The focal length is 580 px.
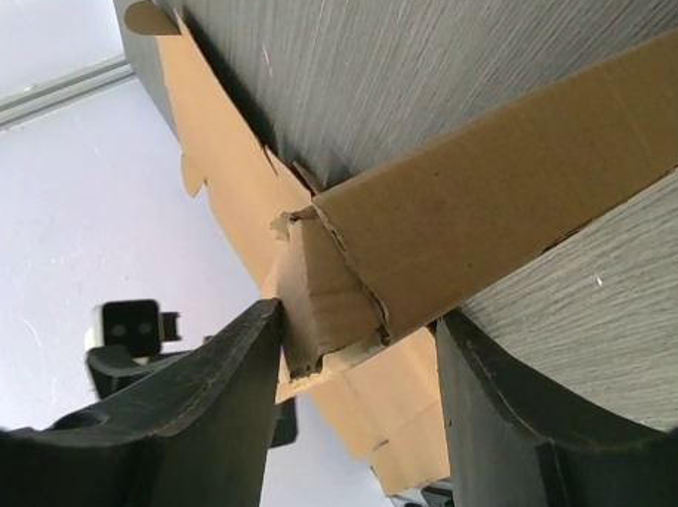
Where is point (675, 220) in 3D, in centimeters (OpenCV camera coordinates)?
(11.7, -1.1, 19.4)

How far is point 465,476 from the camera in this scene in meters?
0.108

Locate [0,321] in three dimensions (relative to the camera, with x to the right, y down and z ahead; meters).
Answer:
(-0.446, 0.090, 0.785)

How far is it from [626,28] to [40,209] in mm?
833

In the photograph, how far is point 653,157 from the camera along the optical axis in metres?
0.133

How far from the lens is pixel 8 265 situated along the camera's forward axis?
0.806 metres

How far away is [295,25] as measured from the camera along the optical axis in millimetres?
363

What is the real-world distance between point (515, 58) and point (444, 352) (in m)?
0.137

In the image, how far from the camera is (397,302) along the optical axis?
0.115 meters

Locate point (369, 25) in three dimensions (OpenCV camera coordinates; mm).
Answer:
(16, -117, 295)

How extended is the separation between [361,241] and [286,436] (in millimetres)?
256

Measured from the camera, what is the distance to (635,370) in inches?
9.84

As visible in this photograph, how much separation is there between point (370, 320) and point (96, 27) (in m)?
0.853

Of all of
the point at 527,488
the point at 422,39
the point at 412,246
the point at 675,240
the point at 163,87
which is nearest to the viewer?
the point at 527,488

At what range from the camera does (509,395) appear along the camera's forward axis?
88 millimetres

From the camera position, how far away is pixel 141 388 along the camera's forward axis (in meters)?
0.093

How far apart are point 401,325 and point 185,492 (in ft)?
0.174

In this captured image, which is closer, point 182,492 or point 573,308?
point 182,492

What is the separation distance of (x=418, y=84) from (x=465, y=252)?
184 mm

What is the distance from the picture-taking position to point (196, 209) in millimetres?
873

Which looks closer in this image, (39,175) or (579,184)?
(579,184)

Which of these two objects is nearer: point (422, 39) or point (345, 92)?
point (422, 39)

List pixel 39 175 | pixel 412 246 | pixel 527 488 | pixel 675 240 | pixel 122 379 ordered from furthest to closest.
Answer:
1. pixel 39 175
2. pixel 122 379
3. pixel 675 240
4. pixel 412 246
5. pixel 527 488
